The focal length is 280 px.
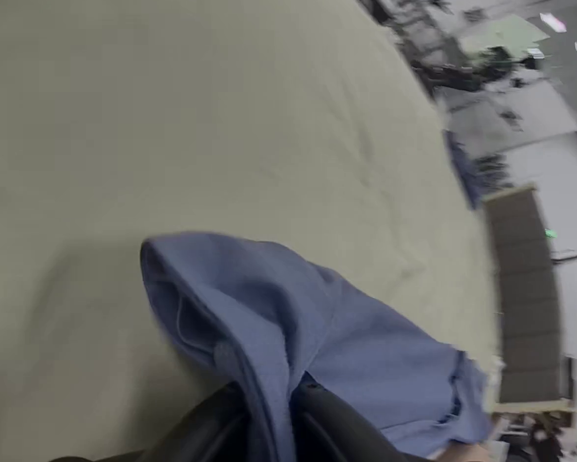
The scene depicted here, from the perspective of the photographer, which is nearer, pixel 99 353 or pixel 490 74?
pixel 99 353

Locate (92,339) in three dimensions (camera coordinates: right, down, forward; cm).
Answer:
(-7.9, 4.3, 8.9)

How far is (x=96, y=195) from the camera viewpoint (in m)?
0.107

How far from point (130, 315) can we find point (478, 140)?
3683 mm

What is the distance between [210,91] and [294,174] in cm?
8.5

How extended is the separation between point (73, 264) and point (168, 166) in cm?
6.9

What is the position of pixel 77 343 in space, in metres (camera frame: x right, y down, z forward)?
(-0.084, 0.043, 0.084)

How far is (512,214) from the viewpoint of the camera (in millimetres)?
1264

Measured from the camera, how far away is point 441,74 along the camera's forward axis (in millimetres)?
2260

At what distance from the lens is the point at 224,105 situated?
0.580ft

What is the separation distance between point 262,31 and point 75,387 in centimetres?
31.7

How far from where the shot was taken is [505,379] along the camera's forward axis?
3.118ft

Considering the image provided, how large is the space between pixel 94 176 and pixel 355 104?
1.048 feet

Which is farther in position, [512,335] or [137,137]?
[512,335]

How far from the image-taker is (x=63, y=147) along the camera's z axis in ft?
0.323

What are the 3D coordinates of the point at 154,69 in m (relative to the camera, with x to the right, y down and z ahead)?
(-0.081, -0.102, 0.144)

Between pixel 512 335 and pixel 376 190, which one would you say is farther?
pixel 512 335

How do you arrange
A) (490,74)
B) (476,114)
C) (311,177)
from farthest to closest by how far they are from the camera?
(476,114), (490,74), (311,177)

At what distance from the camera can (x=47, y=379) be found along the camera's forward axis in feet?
0.234

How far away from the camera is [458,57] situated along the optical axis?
9.176ft

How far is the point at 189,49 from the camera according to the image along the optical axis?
6.60 inches

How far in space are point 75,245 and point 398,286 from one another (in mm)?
284

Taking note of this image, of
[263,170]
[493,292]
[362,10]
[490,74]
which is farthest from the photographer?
[490,74]
